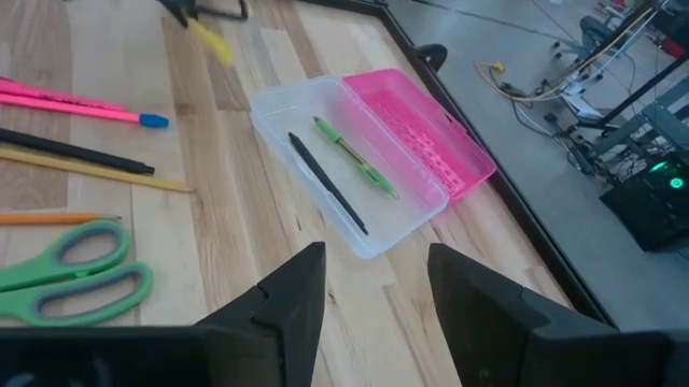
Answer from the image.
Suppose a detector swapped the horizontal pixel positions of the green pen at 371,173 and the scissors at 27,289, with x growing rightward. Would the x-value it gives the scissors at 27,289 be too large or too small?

Too large.

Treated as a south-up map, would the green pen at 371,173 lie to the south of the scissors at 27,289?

Yes.

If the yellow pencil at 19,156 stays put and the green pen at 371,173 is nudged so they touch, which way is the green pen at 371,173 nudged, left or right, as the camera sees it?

Left.

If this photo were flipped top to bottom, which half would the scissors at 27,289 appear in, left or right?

Left.

